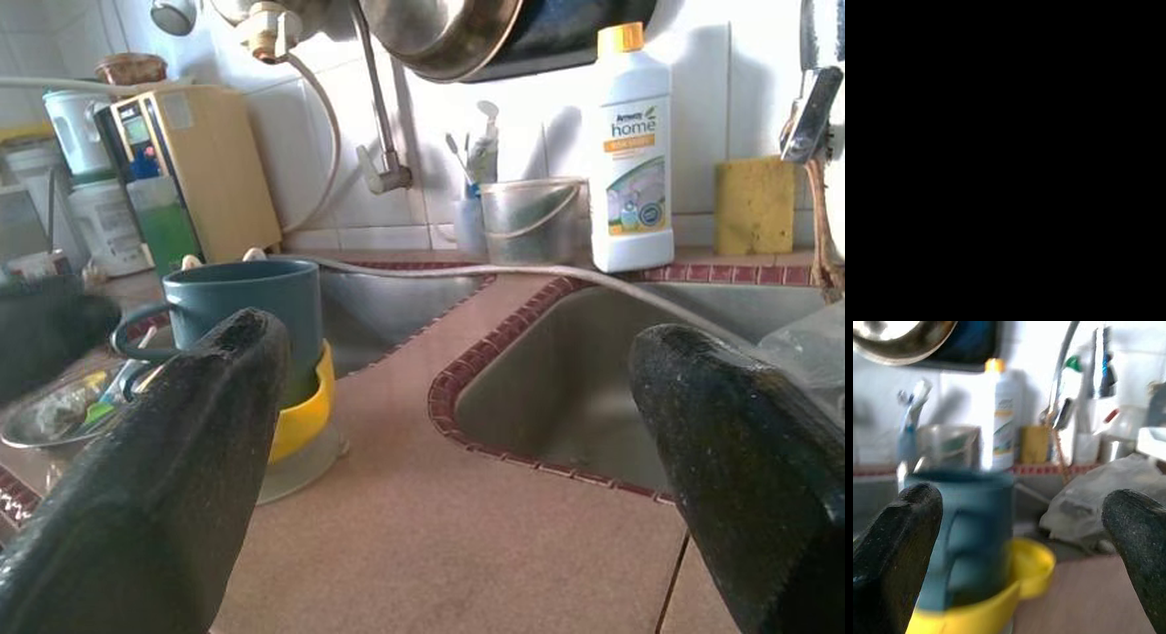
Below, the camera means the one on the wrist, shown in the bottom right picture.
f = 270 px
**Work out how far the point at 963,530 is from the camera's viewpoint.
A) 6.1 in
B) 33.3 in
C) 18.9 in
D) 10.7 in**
A

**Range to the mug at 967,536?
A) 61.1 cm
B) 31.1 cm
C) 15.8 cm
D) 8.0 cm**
C

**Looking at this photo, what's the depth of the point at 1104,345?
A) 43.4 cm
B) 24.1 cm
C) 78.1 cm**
A

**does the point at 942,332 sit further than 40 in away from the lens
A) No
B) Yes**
A

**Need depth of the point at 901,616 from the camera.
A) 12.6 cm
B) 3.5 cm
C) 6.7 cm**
C

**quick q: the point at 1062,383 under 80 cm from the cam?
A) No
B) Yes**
B

